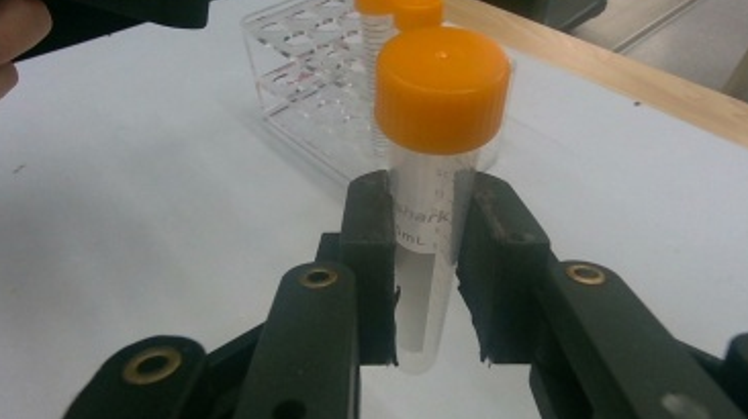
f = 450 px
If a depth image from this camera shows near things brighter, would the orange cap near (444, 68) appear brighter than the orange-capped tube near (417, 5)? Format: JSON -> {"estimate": "yes"}
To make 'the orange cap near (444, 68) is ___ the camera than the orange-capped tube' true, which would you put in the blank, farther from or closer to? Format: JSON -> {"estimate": "closer to"}
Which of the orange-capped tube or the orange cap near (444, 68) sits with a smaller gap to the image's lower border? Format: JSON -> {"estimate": "the orange cap"}
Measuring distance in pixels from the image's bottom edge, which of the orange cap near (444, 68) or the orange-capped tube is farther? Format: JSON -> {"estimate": "the orange-capped tube"}
